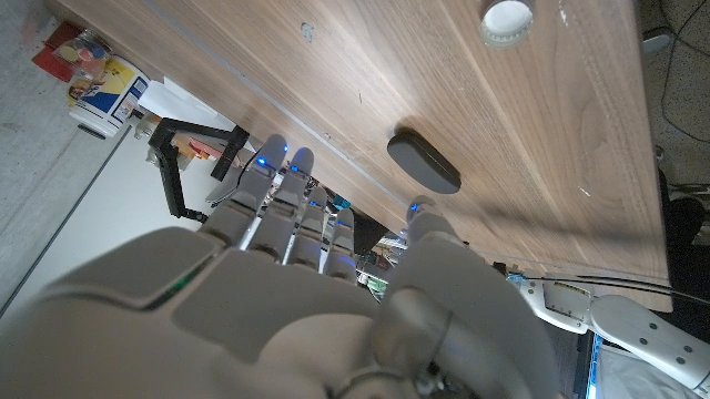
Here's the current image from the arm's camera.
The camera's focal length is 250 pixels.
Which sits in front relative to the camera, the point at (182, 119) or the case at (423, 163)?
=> the case at (423, 163)
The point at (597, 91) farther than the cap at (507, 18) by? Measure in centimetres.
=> ~3.2 cm
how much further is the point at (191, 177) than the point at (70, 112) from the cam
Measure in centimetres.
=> ~122.2 cm
